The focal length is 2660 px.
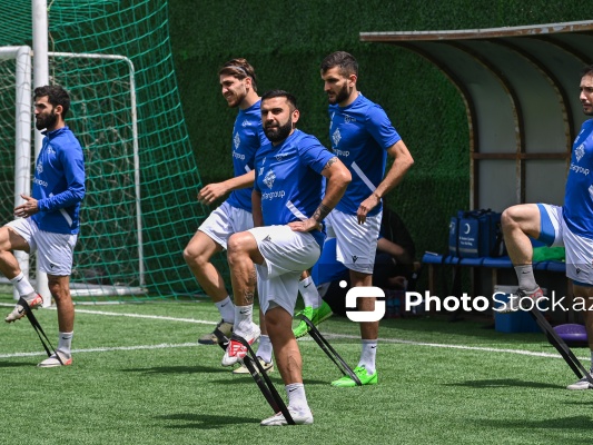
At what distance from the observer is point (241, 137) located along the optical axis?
1884 centimetres

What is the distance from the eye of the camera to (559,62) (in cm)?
2410

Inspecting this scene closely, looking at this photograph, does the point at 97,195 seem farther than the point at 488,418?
Yes

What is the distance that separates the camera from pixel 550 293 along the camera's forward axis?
24.7 metres

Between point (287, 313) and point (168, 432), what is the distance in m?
0.87

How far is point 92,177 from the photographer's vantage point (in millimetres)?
32995

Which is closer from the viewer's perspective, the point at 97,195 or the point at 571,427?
the point at 571,427

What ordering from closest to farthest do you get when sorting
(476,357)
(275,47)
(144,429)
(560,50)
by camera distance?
(144,429), (476,357), (560,50), (275,47)

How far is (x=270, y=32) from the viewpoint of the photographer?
101ft

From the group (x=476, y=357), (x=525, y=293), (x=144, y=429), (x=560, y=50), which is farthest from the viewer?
(x=560, y=50)

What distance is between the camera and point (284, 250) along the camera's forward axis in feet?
45.4

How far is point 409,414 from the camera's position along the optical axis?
14.9m

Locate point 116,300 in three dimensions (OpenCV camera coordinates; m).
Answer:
(-2.07, 0.90, 30.51)

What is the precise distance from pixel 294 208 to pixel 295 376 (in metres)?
1.07

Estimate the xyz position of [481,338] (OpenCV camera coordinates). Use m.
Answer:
(1.58, 1.00, 22.80)

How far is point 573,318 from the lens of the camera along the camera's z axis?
23630 millimetres

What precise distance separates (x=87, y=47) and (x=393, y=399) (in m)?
19.2

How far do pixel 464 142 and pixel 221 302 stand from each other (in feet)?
25.9

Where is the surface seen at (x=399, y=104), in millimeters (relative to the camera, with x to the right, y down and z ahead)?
(1093, -1252, 28080)

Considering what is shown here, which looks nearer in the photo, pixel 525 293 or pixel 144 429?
pixel 144 429

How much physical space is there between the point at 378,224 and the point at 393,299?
854 centimetres

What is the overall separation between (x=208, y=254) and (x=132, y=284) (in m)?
14.0

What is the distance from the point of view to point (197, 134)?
109ft
